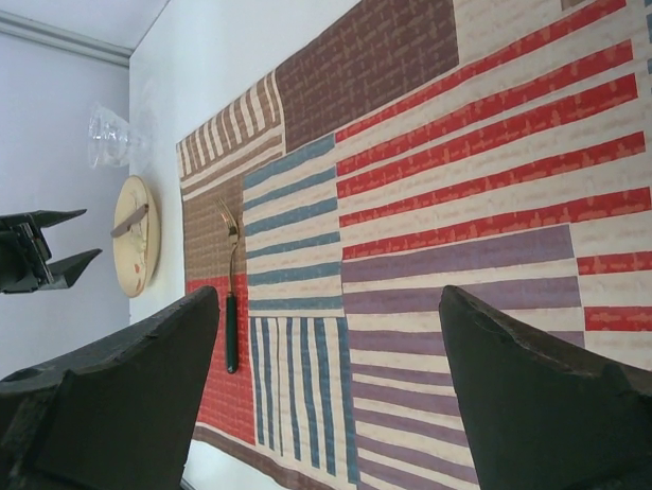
**Where in the image can you see a plate? If something is missing from the image, reply "unknown".**
[135, 233]

**Distance of the point at [6, 387] from the lens? [inches]**
Roughly 2.5 inches.

**Along the viewing direction, how far away is the point at [349, 217]? [inches]**
It's roughly 12.6 inches from the lens.

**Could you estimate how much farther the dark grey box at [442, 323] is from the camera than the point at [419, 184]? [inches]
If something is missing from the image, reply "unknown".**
unknown

